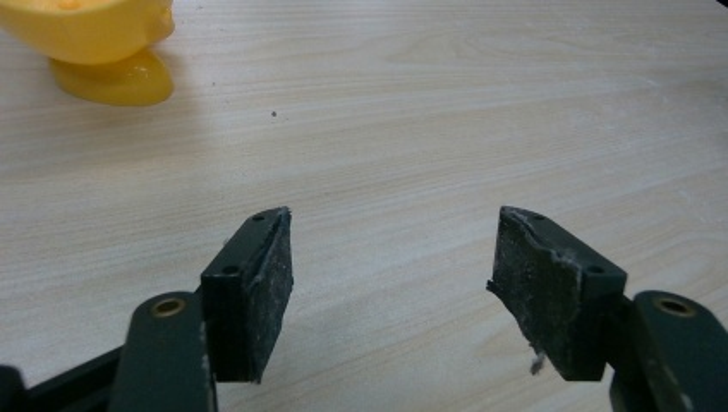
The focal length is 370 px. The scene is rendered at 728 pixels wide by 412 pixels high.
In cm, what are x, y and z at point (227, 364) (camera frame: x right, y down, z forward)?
(-2.6, 3.0, 7.0)

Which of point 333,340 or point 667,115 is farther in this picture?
point 667,115

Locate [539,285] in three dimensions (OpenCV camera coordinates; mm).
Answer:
(38, 17, 81)

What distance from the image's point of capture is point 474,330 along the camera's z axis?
0.15m

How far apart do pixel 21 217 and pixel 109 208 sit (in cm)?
2.7

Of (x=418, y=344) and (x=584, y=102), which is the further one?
(x=584, y=102)

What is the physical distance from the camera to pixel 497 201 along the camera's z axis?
19.0 cm

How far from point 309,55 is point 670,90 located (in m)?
0.30

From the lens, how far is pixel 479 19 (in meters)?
0.30

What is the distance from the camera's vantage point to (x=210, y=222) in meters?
0.15

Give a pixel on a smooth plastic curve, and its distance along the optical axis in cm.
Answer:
[93, 43], 13.8 cm

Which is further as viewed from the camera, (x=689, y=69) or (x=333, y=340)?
(x=689, y=69)

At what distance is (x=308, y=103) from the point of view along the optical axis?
20.1 centimetres

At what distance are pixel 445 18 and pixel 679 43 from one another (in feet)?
0.87

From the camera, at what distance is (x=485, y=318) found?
0.495 feet

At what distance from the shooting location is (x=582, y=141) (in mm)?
237

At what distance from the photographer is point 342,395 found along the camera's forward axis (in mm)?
124

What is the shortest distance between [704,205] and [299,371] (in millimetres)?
258
